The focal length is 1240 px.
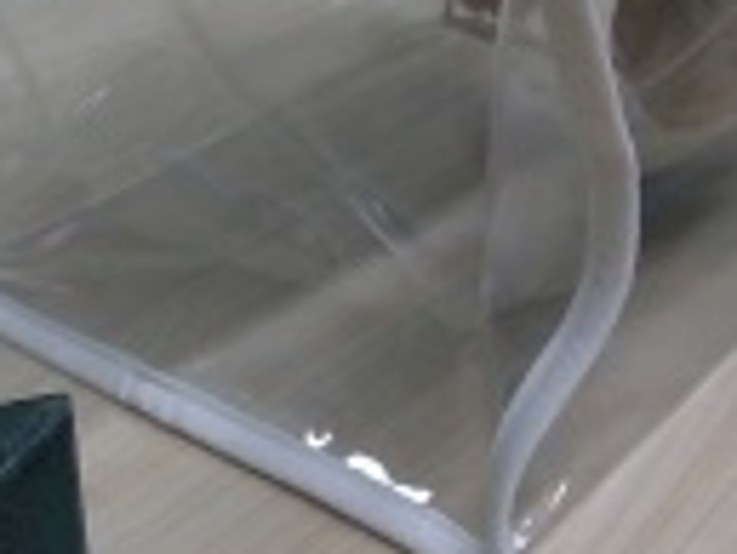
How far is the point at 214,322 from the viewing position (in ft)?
1.13

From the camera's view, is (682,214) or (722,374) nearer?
(722,374)

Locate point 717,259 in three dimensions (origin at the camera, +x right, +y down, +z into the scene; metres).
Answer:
(0.103, -0.005, 0.357)

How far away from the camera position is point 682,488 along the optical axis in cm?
28.1

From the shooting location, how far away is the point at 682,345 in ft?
1.07

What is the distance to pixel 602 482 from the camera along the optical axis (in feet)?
0.93

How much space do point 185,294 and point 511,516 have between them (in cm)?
12.5

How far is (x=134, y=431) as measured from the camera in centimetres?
31.0

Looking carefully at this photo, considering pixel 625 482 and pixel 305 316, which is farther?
pixel 305 316

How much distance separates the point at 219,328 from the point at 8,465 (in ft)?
0.86

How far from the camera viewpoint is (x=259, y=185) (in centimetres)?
40.6

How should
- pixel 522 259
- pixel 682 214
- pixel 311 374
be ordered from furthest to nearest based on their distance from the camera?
1. pixel 682 214
2. pixel 311 374
3. pixel 522 259

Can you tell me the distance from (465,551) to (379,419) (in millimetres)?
50

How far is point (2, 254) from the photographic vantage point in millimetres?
377

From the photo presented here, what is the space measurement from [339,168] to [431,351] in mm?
102

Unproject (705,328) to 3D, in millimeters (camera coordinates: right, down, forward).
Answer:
(92, 14, 331)

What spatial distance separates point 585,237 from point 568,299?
1.9 centimetres

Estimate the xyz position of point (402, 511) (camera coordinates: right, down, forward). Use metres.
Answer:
(0.008, 0.053, 0.280)

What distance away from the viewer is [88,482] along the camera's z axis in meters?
0.30

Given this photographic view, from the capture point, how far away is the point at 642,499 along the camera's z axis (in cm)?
27.8

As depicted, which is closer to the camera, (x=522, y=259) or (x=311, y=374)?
(x=522, y=259)

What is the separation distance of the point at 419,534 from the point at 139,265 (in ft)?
0.45

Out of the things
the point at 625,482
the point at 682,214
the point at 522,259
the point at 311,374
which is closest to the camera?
the point at 522,259
